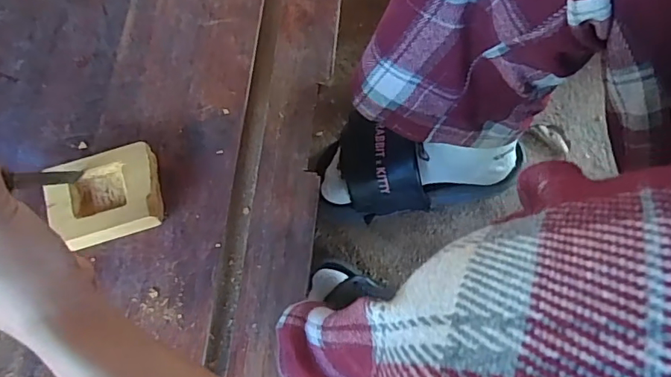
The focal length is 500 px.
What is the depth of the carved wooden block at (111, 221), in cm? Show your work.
Endpoints: (46, 215), (159, 182)
True size ≈ 9.6 cm
Size in the image = √((159 - 46)² + (215 - 182)²) = 118 px
Depth = focal length · true size / size in the image = 500 · 9.6 / 118 = 40.7 cm
